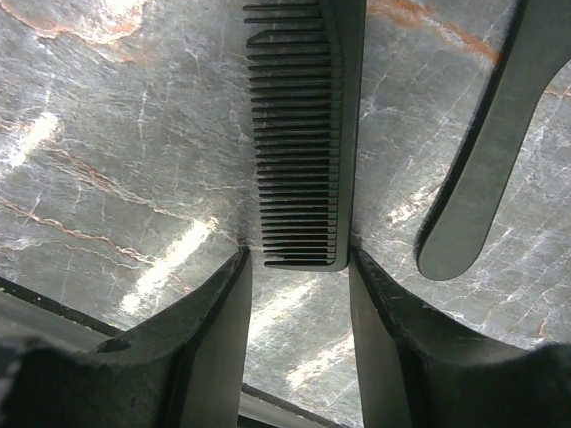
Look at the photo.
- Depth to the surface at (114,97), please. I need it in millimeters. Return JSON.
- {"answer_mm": 113}
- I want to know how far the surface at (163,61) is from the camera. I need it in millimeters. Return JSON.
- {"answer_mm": 107}
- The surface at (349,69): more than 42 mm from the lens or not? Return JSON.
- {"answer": true}
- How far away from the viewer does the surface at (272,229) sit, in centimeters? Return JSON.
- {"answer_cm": 14.0}
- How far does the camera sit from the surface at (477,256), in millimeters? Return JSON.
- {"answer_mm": 144}
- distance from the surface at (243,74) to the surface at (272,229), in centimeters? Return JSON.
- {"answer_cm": 5.1}
